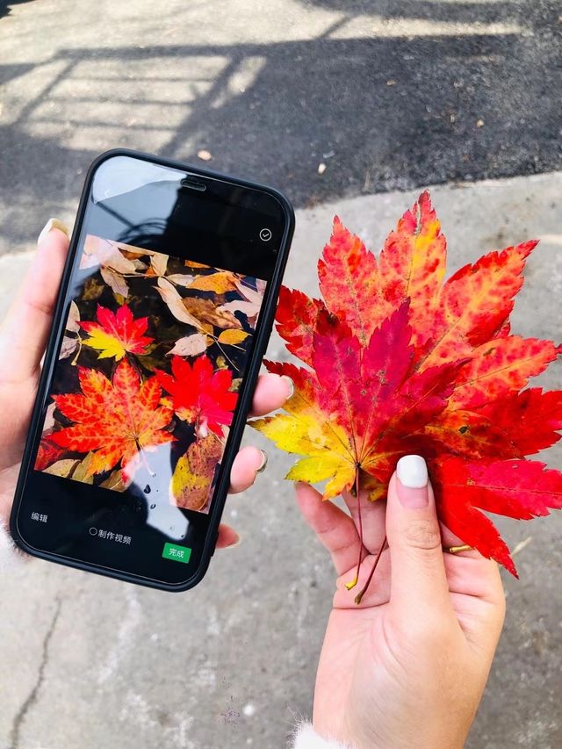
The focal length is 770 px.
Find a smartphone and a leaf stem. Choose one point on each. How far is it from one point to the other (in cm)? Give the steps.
Smartphone: at (151, 370), depth: about 27.6 cm
Leaf stem: at (360, 521), depth: about 22.4 cm
Difference across the image: about 8.3 cm
Depth difference = 27.6 - 22.4 = 5.2 cm
Total distance = sqrt(difference across the image^2 + depth difference^2) = sqrt(8.3^2 + 5.2^2) = 9.8 cm
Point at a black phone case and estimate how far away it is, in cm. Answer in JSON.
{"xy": [241, 398], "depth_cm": 27.9}
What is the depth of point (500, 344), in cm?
22.4
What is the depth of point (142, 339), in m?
0.28
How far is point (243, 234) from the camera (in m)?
0.27
